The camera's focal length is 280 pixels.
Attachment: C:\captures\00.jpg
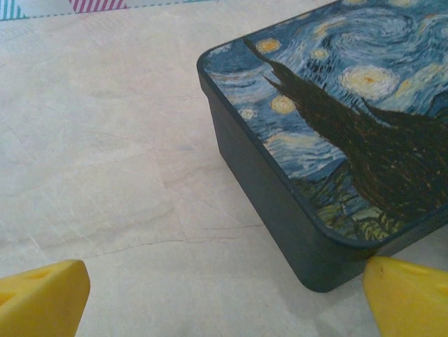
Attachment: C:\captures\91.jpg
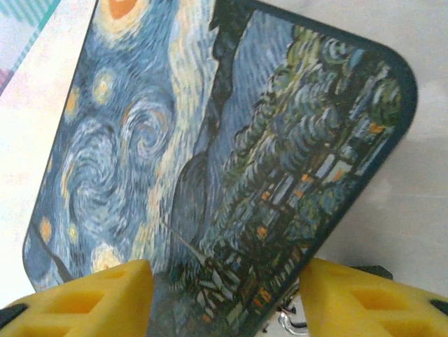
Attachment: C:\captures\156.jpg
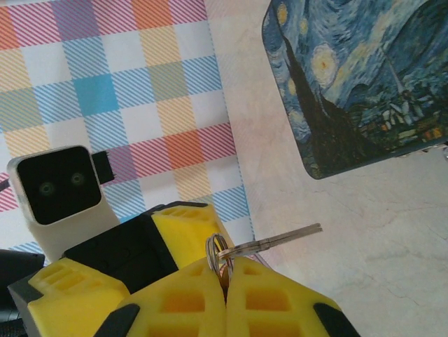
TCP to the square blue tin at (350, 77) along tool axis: 3 in
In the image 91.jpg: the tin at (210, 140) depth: 3 in
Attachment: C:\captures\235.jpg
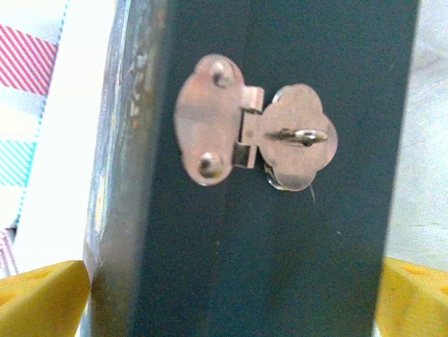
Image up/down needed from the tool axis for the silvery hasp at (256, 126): Up
